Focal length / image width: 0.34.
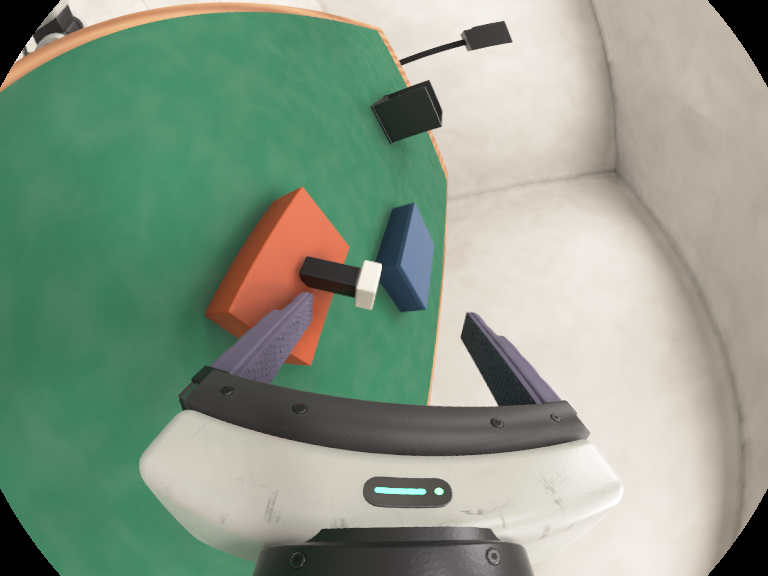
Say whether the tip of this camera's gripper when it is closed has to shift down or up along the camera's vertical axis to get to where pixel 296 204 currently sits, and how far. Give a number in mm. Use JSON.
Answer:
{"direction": "up", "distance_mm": 98}

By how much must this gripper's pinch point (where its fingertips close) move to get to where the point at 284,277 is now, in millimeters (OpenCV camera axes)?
(-83, -32, -9)

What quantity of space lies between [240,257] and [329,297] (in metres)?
0.092

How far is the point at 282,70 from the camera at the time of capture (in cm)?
25.8

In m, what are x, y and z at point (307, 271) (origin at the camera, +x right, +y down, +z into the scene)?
(-0.063, -0.014, 0.208)

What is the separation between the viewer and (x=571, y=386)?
1.426 meters

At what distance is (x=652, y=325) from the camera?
4.180ft

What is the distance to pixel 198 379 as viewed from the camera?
0.077 m

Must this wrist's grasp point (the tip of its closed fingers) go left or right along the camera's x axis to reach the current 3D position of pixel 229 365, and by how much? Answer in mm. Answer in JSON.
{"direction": "left", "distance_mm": 68}

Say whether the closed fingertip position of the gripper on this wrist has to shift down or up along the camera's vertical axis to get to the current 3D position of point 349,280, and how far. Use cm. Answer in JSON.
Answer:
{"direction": "up", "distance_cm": 2.9}

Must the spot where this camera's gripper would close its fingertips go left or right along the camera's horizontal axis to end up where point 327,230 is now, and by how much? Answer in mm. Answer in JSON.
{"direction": "left", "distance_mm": 61}

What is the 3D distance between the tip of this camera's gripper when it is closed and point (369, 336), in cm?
18.7

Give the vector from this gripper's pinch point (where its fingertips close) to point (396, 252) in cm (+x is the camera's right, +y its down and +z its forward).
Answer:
(1.6, -8.1, 21.2)

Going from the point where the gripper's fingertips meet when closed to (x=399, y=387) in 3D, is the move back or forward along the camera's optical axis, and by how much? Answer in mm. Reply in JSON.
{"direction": "forward", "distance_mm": 244}

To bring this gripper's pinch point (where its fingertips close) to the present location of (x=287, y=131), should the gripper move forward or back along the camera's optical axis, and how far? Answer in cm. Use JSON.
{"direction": "forward", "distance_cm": 6.3}

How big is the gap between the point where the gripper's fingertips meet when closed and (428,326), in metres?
0.444

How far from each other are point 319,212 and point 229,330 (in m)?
0.140

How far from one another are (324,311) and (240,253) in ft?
0.306

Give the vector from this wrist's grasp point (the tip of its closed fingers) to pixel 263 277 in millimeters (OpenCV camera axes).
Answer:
(-93, -31, -28)

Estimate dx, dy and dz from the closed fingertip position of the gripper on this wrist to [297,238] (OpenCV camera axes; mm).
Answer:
(-79, -66, 9)
